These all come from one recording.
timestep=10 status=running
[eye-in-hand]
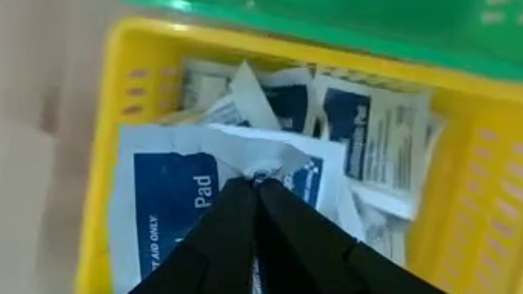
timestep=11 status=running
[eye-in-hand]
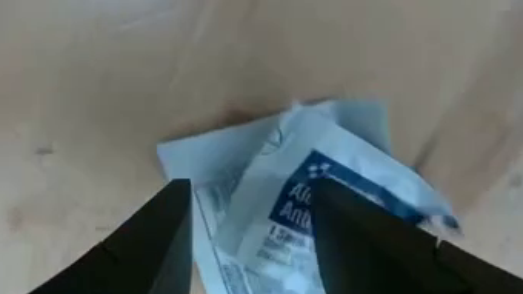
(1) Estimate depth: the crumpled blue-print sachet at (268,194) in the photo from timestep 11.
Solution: 4.3 inches
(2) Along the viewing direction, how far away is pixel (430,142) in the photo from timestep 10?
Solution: 8.2 inches
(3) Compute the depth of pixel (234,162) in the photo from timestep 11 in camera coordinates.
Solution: 4.3 inches
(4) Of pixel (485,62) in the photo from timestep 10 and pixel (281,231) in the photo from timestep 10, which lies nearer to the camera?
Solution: pixel (281,231) in the photo from timestep 10
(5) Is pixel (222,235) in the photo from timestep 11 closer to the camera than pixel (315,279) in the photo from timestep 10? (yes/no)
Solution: no
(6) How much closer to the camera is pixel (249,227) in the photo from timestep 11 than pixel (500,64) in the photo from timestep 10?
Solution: 1.8 inches
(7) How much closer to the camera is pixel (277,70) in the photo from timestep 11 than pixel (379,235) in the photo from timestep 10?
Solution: 3.9 inches
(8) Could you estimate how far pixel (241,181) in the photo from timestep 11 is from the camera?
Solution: 4.3 inches
